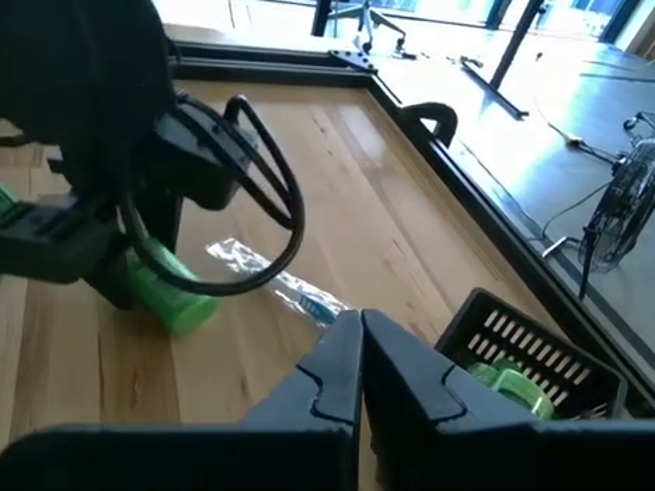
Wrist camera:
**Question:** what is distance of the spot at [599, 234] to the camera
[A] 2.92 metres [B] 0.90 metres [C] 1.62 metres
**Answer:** [C] 1.62 metres

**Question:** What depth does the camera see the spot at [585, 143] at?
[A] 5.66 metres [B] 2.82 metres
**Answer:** [B] 2.82 metres

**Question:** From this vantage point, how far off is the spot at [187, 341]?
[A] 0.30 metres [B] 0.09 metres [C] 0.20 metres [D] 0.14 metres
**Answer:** [A] 0.30 metres

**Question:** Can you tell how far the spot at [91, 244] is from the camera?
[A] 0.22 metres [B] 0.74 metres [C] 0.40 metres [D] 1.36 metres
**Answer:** [A] 0.22 metres

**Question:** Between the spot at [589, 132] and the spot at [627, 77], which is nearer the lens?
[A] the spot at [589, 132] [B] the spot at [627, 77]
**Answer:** [A] the spot at [589, 132]

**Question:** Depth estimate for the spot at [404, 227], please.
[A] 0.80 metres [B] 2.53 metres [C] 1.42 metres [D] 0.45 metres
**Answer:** [D] 0.45 metres

